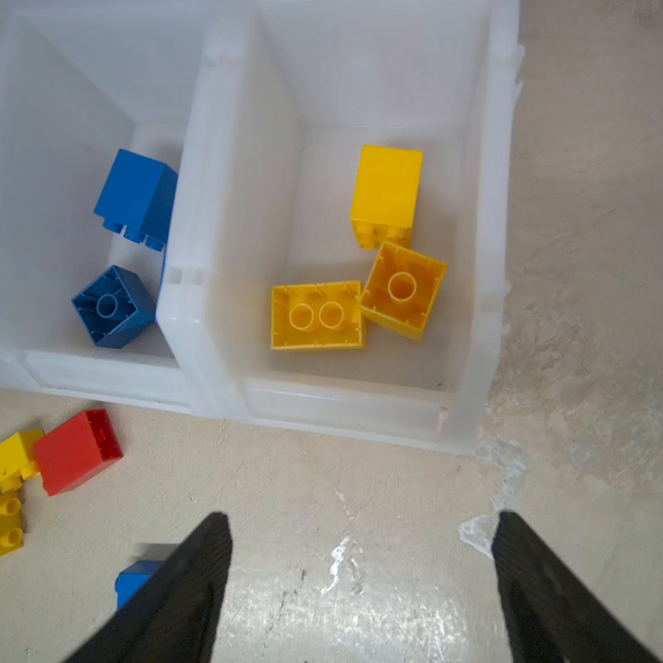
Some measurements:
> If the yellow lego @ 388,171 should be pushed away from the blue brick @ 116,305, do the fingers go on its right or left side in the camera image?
Left.
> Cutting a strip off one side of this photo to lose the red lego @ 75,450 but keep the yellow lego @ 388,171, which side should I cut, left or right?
Left.
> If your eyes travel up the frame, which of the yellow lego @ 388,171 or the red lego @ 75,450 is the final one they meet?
The yellow lego.
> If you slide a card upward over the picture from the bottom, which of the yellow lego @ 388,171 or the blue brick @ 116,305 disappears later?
The yellow lego.
